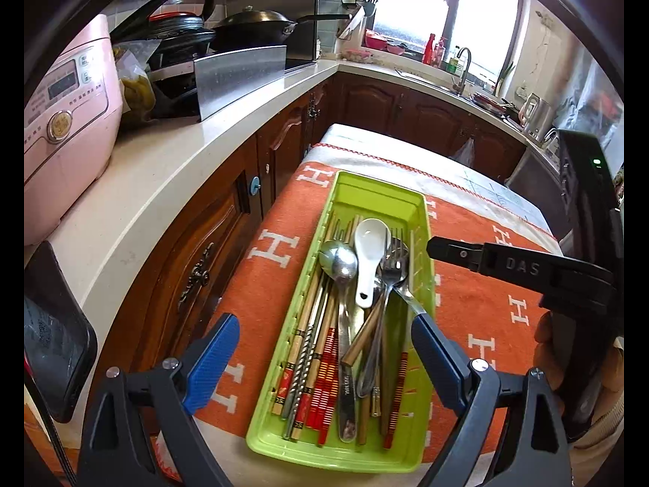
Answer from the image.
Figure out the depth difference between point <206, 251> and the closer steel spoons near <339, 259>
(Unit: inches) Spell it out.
three inches
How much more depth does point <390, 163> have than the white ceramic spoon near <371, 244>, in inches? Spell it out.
six inches
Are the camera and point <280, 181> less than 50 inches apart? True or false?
true
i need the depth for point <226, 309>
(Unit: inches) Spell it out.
eight inches
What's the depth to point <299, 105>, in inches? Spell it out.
twenty-one inches
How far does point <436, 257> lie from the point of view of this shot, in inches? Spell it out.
seven inches
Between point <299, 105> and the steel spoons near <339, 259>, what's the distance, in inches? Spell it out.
twenty inches
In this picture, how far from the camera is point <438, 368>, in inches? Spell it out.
three inches
